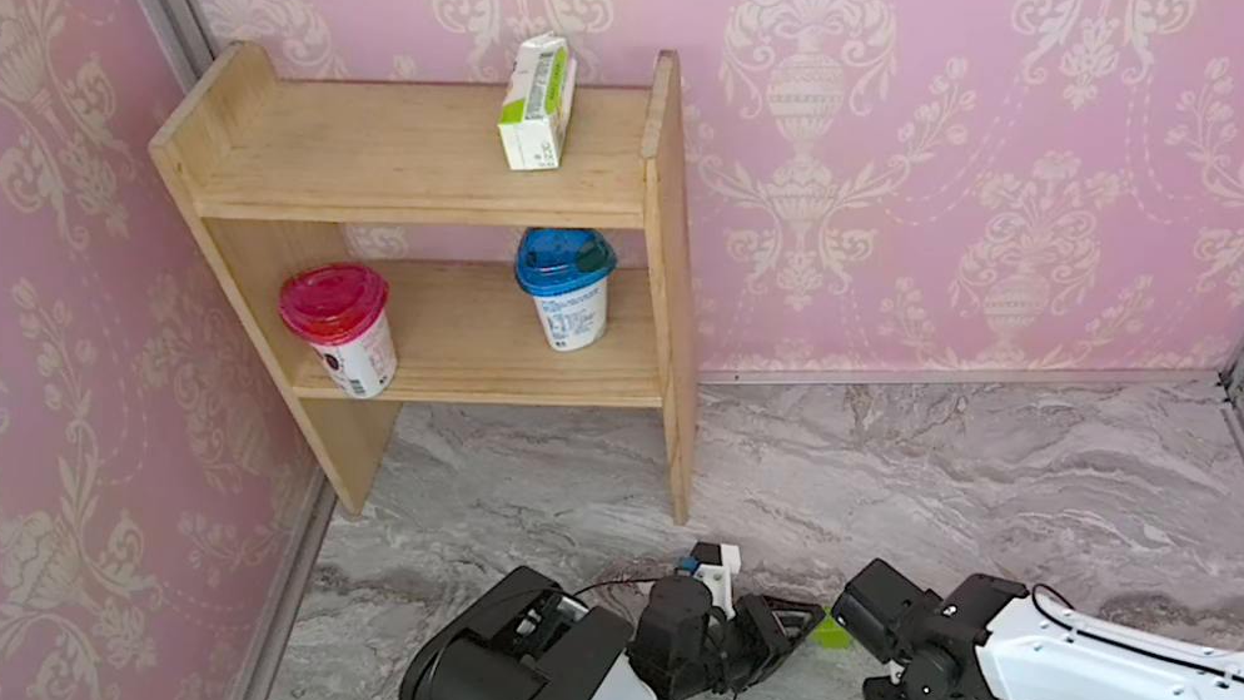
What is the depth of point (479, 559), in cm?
105.6
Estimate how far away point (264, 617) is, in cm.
106.5
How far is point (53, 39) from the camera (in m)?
0.74
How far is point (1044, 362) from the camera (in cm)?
126.2
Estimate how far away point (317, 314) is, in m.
0.84
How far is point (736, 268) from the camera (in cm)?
112.2
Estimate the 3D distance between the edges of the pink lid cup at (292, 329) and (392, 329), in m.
0.09
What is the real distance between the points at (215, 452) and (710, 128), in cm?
62.1
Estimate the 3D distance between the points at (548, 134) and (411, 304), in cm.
33.0
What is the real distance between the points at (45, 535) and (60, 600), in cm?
5.7
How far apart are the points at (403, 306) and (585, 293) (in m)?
0.24
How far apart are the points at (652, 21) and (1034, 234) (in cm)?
49.6
